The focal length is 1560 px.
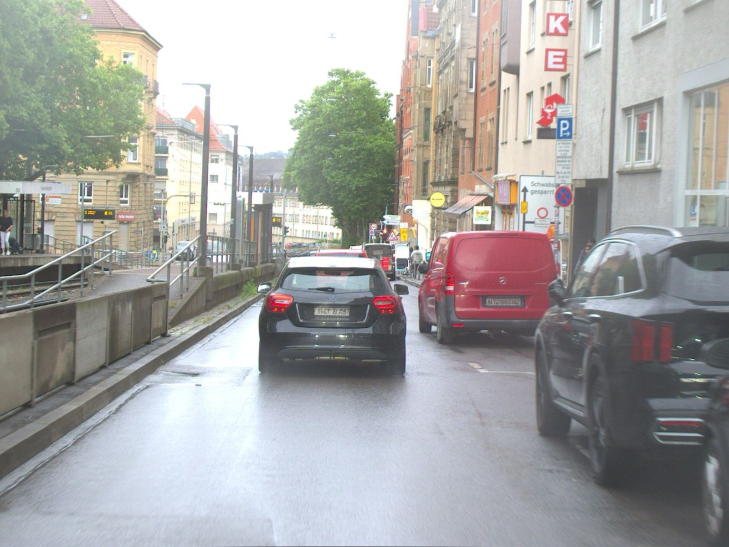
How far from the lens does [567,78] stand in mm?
43156

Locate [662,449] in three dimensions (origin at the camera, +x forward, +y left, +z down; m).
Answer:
(9.13, -1.74, 1.02)

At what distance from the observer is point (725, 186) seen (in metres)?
26.3

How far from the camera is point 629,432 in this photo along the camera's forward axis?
9.28 metres

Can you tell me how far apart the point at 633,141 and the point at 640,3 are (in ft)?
9.80

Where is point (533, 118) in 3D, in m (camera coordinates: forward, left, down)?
(50.25, -5.42, -4.95)

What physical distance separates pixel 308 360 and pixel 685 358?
9.05 metres

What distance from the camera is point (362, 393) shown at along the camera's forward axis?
16.9 metres

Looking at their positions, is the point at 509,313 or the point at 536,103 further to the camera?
the point at 536,103

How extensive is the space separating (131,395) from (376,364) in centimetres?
349

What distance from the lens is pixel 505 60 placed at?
2498 inches

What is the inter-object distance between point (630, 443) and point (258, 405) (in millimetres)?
6756

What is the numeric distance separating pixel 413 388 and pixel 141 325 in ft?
11.4

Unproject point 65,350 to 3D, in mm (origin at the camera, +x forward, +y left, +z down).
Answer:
(13683, 2628, 672)

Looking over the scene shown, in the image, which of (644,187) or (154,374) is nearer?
(154,374)

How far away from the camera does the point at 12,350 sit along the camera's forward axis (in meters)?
11.5

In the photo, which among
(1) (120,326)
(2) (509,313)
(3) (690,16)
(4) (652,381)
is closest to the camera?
(4) (652,381)

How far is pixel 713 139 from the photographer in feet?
89.3

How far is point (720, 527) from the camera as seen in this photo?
8.05 metres

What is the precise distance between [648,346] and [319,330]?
28.8 feet

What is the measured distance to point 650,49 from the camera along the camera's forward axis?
32.8 metres

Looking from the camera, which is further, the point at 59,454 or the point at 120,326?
the point at 120,326

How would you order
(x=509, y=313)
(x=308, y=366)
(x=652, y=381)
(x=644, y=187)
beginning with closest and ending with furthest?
(x=652, y=381) < (x=308, y=366) < (x=509, y=313) < (x=644, y=187)
